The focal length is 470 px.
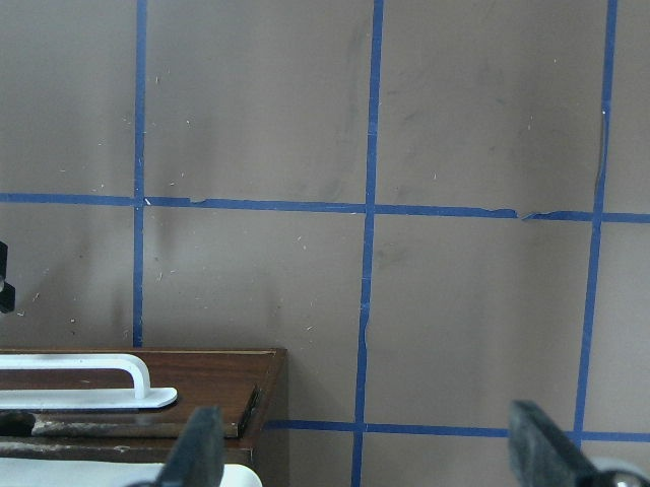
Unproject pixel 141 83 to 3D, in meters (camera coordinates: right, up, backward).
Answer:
(-0.191, 0.167, -0.487)

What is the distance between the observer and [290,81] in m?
0.484

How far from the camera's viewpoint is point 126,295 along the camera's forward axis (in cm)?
50.8

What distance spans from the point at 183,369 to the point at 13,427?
146 mm

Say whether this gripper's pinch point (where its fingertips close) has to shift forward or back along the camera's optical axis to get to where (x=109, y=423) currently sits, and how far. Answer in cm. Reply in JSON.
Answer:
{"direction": "forward", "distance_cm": 16.6}

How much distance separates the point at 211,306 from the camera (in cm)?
50.8

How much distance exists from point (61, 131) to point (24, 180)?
2.59 inches

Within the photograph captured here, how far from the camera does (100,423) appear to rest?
0.325 meters

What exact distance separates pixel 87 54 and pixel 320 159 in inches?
10.36

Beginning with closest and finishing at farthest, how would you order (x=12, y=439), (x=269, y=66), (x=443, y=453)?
(x=12, y=439), (x=269, y=66), (x=443, y=453)

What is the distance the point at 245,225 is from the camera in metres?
0.499

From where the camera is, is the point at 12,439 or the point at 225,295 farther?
the point at 225,295

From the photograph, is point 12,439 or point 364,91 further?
point 364,91

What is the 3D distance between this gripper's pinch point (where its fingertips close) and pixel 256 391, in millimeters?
254

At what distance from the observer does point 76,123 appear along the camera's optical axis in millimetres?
492

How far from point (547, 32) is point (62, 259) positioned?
55.8 centimetres

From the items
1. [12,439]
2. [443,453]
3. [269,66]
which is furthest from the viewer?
[443,453]

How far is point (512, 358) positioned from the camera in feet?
1.666

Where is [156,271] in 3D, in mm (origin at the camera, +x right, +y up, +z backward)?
(-181, -28, -505)

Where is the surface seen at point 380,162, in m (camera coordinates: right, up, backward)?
(0.056, 0.086, -0.491)

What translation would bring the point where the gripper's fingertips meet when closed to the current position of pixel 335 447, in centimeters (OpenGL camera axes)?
(-0.2, -16.6, -35.9)

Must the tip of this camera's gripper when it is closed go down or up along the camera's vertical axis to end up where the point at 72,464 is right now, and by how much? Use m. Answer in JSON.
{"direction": "down", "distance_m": 0.081}

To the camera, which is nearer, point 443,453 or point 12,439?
point 12,439

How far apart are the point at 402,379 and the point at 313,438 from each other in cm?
11.8

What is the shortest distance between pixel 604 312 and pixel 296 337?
1.086 feet

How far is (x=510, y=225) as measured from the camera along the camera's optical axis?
49.5cm

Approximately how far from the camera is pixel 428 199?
494 mm
